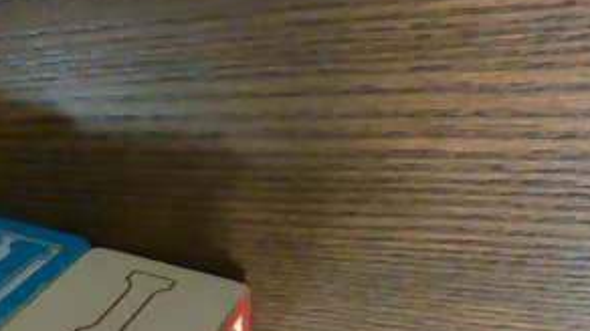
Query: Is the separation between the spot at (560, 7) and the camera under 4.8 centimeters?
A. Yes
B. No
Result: B
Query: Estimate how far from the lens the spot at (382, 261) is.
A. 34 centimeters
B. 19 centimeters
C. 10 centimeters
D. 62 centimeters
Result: C
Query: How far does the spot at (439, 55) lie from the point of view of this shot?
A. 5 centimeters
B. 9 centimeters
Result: B
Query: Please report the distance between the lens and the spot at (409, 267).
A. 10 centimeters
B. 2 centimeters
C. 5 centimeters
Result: A
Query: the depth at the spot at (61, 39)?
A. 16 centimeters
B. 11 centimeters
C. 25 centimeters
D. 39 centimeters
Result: B
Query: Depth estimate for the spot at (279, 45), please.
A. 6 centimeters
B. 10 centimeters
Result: B
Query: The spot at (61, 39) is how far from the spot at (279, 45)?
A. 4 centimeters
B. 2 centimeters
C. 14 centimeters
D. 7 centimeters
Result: A
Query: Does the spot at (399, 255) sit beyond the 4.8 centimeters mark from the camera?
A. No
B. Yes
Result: B
